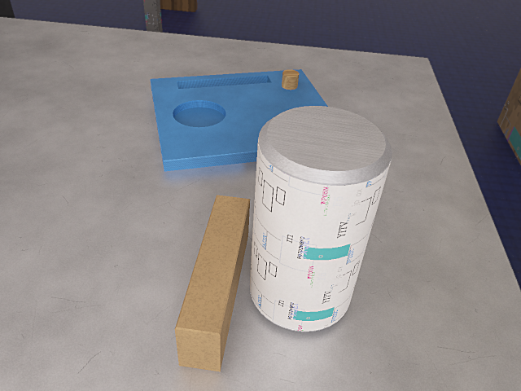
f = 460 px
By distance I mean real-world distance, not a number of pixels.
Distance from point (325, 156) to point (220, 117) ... 27 cm
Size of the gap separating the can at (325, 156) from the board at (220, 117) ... 11 cm
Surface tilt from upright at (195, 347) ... 0°
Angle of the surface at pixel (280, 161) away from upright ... 45°
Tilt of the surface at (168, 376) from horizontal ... 0°
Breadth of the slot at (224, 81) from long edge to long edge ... 2 cm
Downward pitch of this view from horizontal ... 40°
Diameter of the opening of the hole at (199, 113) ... 5 cm
